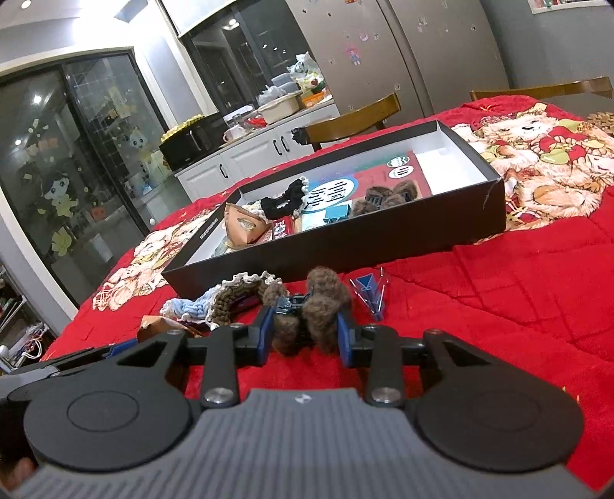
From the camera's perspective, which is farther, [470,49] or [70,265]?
[70,265]

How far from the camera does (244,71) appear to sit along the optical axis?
200.2cm

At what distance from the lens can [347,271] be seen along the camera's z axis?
0.720 feet

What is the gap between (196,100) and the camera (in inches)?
82.93

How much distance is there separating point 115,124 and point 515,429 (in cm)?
243.4

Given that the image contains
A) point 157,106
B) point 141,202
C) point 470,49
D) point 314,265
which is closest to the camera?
point 314,265

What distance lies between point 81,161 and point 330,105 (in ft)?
5.510

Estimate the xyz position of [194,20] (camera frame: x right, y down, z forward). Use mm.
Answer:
(-923, -1876, 1728)

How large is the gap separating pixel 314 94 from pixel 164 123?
1.394 metres

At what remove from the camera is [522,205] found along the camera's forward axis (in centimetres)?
18.2

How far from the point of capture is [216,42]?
188.0cm

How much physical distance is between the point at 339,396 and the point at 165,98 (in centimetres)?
275.7

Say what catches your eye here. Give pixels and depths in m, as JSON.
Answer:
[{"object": "blue binder clip", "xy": [368, 292], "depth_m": 0.162}]

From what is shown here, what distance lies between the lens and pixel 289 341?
13.7 cm

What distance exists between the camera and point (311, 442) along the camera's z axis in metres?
0.043

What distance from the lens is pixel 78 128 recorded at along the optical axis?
1.382 metres

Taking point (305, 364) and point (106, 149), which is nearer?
point (305, 364)

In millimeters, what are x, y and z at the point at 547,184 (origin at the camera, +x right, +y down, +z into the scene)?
(218, -54, 184)
